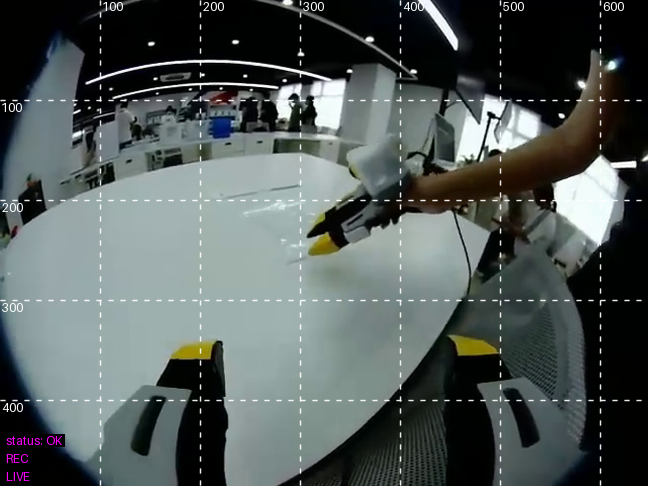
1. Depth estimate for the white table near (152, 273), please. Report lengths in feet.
0.8
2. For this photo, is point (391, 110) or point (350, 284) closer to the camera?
point (350, 284)
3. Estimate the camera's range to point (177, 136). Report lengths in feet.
5.5
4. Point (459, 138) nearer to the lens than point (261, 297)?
no
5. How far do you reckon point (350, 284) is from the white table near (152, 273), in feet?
1.1
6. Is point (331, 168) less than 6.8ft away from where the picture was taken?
yes
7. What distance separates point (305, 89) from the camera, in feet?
18.2
